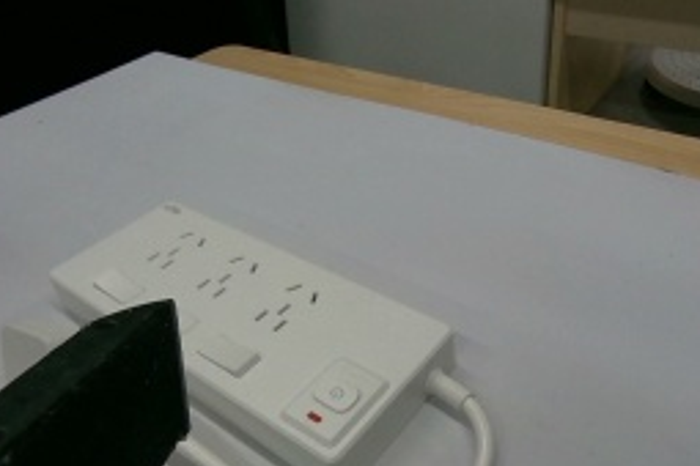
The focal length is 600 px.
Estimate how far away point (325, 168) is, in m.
0.44
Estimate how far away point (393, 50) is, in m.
1.60
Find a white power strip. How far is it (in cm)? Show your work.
Location: (317, 363)
Edges: (231, 424), (350, 283)
Span in pixels = √((350 - 231)² + (424 - 283)²) = 185 px
True span ≈ 8.7 cm
Distance from the camera = focal length × true span / span in pixels = 600 × 8.7 / 185 = 28.2 cm
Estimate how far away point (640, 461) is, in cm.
24.1
